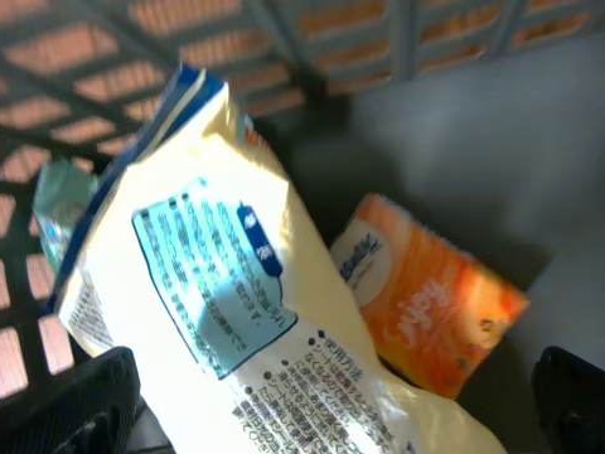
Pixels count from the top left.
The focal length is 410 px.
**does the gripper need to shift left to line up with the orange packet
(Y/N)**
N

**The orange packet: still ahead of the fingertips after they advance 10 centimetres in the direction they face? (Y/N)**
N

